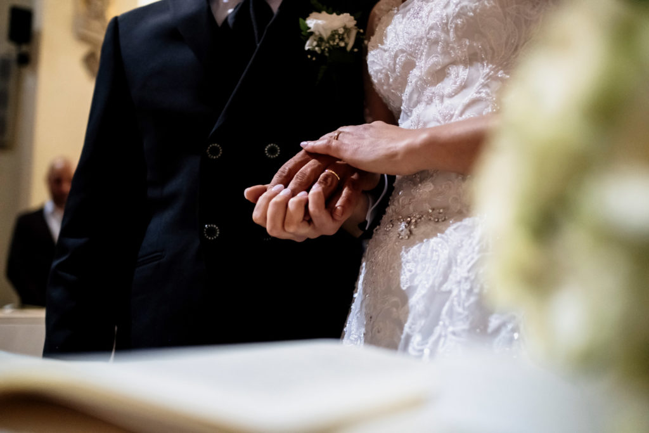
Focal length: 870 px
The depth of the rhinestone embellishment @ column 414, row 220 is 1.3 m.
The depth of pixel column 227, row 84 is 1.6 m.
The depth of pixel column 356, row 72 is 1.5 m.
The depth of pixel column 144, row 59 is 1.6 m.
